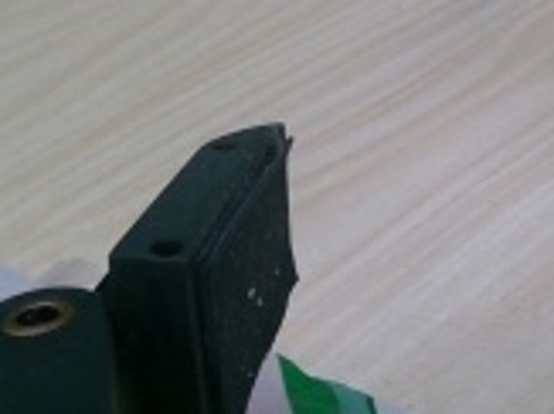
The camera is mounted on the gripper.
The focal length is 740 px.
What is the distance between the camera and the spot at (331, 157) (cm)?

Depth: 24.2 cm.

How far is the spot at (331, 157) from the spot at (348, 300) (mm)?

Somewhere around 54 mm.

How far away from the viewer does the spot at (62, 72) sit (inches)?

Its depth is about 11.5 in.

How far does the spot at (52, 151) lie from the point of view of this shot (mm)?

The depth is 267 mm.

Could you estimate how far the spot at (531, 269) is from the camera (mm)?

Its depth is about 203 mm.

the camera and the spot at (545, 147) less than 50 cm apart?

Yes

